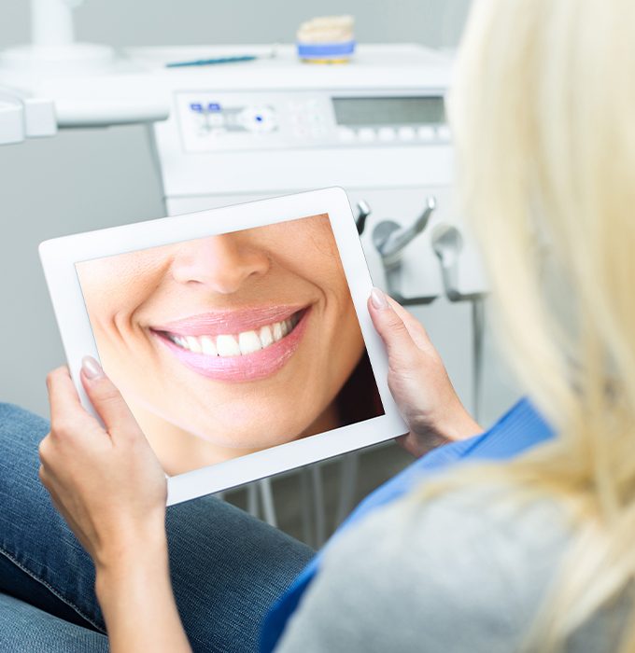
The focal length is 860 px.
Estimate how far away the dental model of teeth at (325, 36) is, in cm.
122.9
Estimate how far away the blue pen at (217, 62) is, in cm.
120.2
